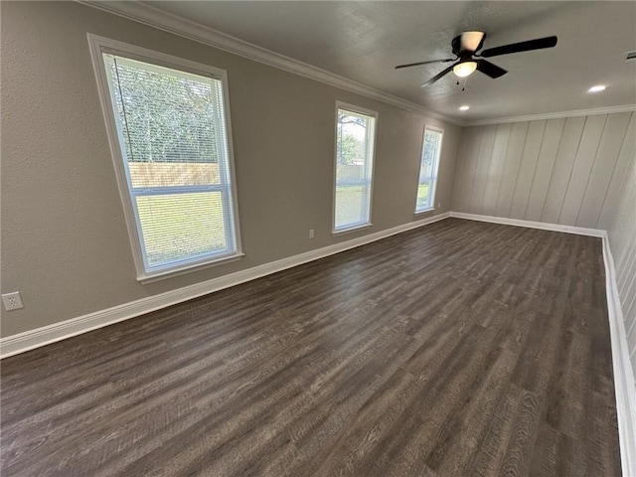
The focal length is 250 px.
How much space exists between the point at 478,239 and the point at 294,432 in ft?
15.8

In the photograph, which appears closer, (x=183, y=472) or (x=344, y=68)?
(x=183, y=472)

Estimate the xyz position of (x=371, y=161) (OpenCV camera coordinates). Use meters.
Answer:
(0.89, -1.29, 4.13)

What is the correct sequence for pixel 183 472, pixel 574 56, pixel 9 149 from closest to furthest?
pixel 183 472 < pixel 9 149 < pixel 574 56

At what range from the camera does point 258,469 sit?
113 centimetres

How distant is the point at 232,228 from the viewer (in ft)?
9.00

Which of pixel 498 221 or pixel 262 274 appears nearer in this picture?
pixel 262 274

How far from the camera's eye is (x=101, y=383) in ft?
5.21

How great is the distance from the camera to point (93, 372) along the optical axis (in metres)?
1.67

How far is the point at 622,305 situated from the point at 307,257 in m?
3.22

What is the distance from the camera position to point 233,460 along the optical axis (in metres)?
1.17

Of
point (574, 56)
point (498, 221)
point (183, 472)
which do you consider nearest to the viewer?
point (183, 472)

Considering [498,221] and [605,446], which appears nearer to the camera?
[605,446]

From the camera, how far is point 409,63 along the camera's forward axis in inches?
110

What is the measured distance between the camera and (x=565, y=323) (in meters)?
2.22

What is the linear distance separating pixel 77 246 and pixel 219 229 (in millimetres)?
1113

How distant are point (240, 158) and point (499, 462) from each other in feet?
9.62

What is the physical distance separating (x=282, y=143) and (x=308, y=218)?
104 cm

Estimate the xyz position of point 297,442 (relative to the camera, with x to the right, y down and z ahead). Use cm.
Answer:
(-10, 103, 125)

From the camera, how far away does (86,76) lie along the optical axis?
5.76 ft

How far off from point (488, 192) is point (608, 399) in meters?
5.86

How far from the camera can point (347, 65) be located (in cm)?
286

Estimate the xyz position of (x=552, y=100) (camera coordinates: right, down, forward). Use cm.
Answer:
(398, -234, 418)
